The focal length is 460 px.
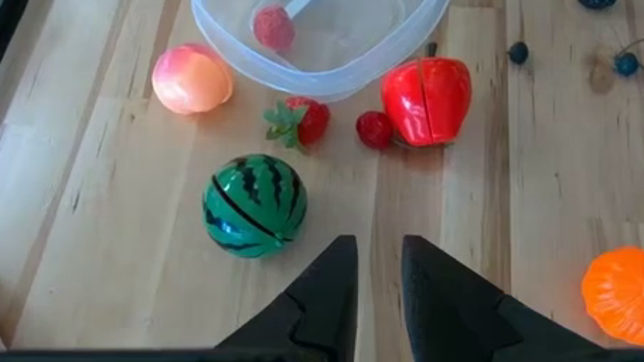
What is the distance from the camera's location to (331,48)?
0.35 meters

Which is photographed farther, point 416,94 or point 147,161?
point 147,161

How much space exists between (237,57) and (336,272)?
30.3 cm

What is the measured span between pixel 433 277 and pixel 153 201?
0.913 feet

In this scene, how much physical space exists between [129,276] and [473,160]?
0.788ft

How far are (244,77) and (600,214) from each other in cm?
26.6

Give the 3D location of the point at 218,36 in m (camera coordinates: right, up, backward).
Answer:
(-0.081, 0.114, -0.364)

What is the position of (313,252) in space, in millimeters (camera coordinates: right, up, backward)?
(-5, -46, -296)

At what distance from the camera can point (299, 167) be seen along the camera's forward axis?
0.32 meters

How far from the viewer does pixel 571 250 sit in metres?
0.27

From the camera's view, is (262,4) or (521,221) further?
(262,4)

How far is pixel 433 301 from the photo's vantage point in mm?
79

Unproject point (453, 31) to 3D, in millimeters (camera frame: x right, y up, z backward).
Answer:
(101, 114, -344)

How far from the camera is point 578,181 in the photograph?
0.29m

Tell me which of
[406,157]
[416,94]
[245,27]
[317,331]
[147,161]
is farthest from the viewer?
[245,27]

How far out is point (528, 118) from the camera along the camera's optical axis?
0.31m

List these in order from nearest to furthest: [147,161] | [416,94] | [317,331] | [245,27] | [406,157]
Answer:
[317,331]
[416,94]
[406,157]
[147,161]
[245,27]

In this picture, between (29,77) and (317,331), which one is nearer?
(317,331)

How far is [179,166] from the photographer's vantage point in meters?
0.33

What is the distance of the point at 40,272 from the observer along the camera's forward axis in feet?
1.03

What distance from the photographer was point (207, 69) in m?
0.32

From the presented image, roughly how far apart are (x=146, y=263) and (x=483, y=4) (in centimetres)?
31.1

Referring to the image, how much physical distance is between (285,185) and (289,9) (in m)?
0.18
